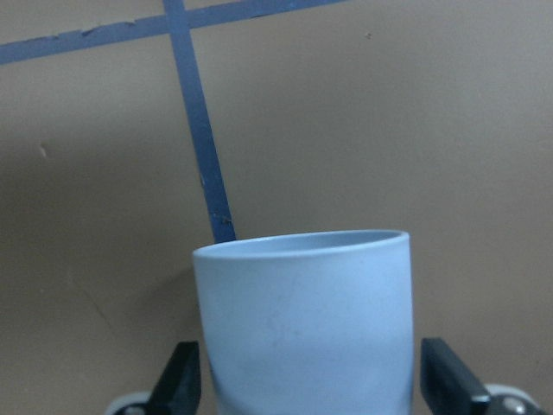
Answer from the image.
(1) Tell me the distance between the spot at (57, 305) and the spot at (13, 69).
[A] 7 cm
[B] 11 cm
Solution: [B]
(2) How far off is the spot at (428, 196) from whoever took this picture?
[A] 3 cm
[B] 6 cm
[C] 19 cm
[D] 11 cm
Solution: [C]
(3) Tell me how far into the scene the spot at (485, 284) sits, measured from the camera.
[A] 28 cm
[B] 19 cm
Solution: [B]
(4) Taking depth into account, what's the distance between the spot at (485, 284) and the spot at (34, 161)?
[A] 35 cm
[B] 22 cm
Solution: [B]
(5) how far away is the spot at (28, 24) from the spot at (428, 196)
[A] 21 cm
[B] 30 cm
[C] 42 cm
Solution: [A]
